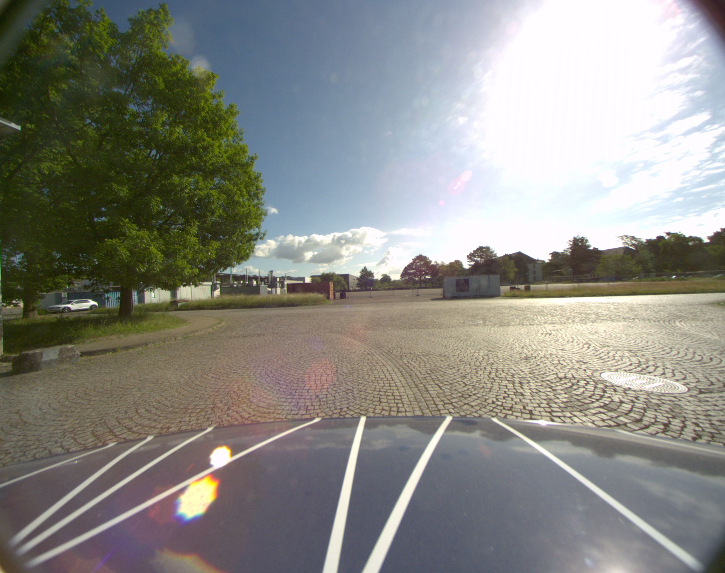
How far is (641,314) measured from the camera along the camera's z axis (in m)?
10.3

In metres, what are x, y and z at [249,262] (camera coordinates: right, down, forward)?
(-7.55, -1.78, 16.77)

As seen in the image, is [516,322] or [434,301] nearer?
[516,322]

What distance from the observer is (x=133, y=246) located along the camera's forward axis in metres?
7.94

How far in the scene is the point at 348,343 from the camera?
7644 millimetres

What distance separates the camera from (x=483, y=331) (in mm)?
8205

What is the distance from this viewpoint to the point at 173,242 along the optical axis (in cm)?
916

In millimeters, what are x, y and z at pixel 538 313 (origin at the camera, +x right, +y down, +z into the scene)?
(8163, 1108, 11894)

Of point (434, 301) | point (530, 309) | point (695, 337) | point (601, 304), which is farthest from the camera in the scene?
point (434, 301)

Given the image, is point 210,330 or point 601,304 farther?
point 601,304

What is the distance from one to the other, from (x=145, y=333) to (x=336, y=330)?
7.28 meters

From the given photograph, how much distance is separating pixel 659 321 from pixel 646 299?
11.8 metres

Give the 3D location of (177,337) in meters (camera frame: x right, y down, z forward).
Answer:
(-6.94, 1.78, 9.48)

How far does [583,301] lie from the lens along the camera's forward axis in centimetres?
1683

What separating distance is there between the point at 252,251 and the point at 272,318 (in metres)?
4.62

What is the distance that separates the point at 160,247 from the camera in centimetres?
956

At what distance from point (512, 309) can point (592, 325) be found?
5.87m

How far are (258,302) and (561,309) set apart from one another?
86.9ft

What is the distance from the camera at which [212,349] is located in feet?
24.7

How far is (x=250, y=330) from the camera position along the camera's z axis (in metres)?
11.1

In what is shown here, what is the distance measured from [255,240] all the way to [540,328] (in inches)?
531

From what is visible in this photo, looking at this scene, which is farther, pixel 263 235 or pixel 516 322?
pixel 263 235

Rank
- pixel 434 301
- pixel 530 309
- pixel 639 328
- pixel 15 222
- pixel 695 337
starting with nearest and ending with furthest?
pixel 695 337, pixel 639 328, pixel 15 222, pixel 530 309, pixel 434 301
